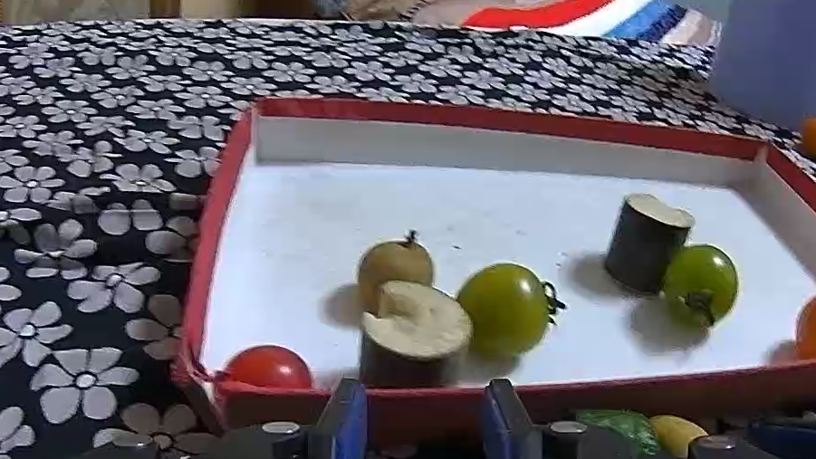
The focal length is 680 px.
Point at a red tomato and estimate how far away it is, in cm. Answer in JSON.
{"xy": [271, 367], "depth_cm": 19.7}
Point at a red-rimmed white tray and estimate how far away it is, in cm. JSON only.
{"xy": [667, 143], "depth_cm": 38.6}
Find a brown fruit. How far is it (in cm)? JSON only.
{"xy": [396, 262], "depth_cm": 25.5}
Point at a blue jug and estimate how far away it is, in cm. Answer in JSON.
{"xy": [808, 12], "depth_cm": 54.5}
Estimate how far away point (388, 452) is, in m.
0.206
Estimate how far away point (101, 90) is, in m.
0.439
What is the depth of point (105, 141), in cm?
36.2
